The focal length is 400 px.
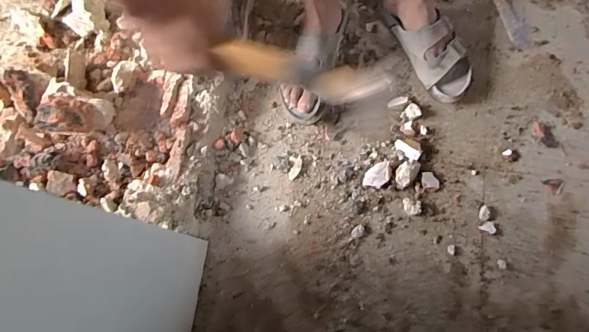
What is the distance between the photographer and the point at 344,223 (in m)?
0.727

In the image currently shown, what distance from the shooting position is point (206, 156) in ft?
2.423

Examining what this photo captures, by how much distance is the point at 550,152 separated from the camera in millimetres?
747

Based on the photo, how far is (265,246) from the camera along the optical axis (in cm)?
72.3

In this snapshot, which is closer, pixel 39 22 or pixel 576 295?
pixel 576 295

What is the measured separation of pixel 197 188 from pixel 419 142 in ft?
1.383

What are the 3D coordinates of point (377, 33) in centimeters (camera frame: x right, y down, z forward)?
(17.1, -27.4, 82.1)

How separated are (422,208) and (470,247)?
0.350 ft

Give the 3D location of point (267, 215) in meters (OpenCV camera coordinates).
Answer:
(-0.050, 0.091, 0.737)

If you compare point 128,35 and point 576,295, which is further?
point 128,35

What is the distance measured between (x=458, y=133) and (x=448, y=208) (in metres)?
0.146

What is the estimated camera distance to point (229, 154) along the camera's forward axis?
2.489ft

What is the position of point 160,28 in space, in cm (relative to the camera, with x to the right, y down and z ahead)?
(-14.5, -14.8, 42.8)

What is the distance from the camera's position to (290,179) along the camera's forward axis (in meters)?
0.750

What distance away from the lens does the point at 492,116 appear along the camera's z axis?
776 mm

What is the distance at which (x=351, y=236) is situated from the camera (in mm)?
721

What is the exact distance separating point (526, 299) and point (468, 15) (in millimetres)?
564

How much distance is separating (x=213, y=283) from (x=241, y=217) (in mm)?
126

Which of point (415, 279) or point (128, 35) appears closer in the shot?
point (415, 279)

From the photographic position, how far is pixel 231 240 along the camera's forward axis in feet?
2.389

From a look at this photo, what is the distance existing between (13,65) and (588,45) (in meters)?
1.169
